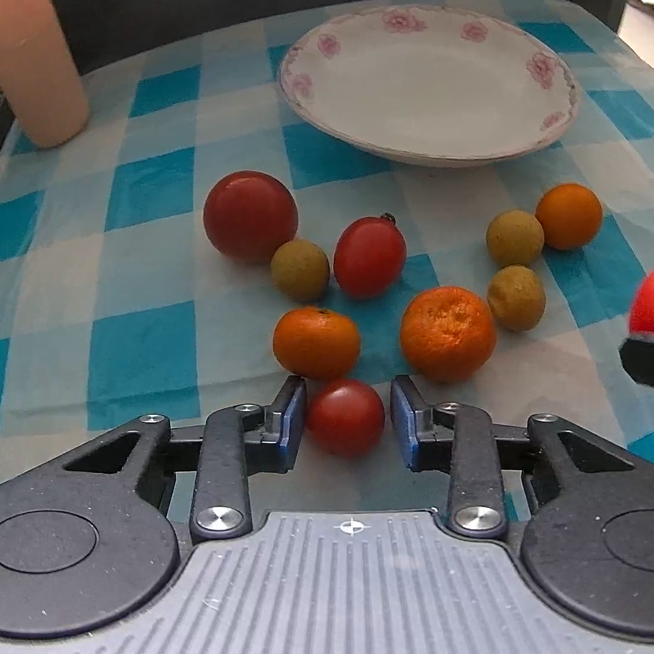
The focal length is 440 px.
> Is the small red tomato at 347,424 farther from the camera than the tall pink cylinder, or is it the other way around?
[A] the tall pink cylinder
[B] the small red tomato
A
> How far is the big red tomato at 250,216 from where the picture was taken?
[A] 0.33 m
[B] 0.18 m
[C] 0.60 m
B
> Ignore everything else; how wide is the big red tomato at 250,216?
[A] 0.02 m
[B] 0.04 m
B
> Along the viewing direction, how far away is the empty white floral plate?
[A] 0.25 m
[B] 0.13 m
A
